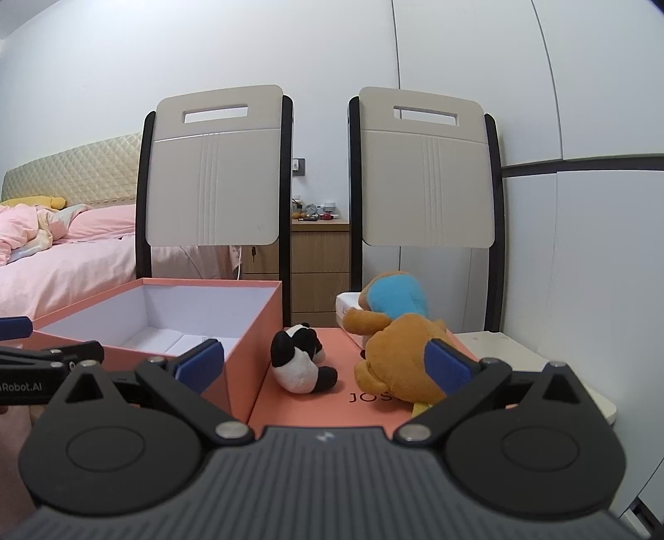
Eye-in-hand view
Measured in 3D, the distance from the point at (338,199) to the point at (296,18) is 1.06 metres.
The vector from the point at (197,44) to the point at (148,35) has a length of 0.39 metres.
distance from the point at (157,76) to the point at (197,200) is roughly 1.33 metres
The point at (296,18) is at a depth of 1.27 metres.
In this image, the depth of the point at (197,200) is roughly 0.58 metres.
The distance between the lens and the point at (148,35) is 1.23 metres.
